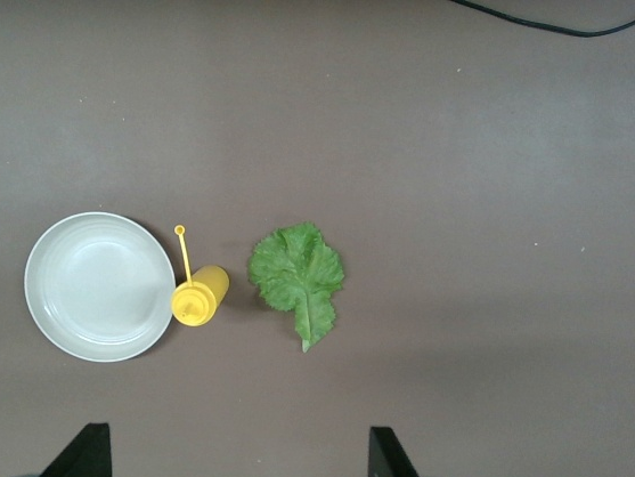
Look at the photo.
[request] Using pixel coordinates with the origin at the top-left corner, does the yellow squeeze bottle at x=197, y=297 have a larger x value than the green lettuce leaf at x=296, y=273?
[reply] No.
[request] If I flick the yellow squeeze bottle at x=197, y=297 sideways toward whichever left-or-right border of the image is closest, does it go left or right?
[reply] Left.
